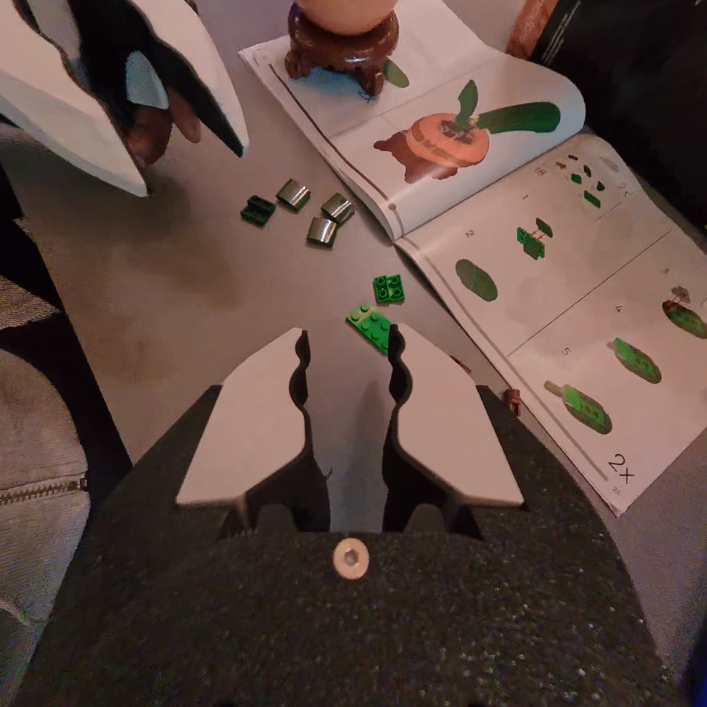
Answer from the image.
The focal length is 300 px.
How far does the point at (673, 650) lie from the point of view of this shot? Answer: The camera is 0.140 m from the point at (673, 650).
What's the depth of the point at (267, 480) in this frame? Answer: 0.065 m from the camera.
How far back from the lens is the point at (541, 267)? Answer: I'd estimate 0.191 m.
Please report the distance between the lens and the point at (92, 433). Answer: Maybe 0.221 m.
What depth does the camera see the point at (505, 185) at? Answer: The point at (505, 185) sits about 0.204 m away.
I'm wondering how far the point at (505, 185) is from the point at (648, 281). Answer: ~0.112 m
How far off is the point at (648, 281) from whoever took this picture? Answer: I'd say 0.194 m.
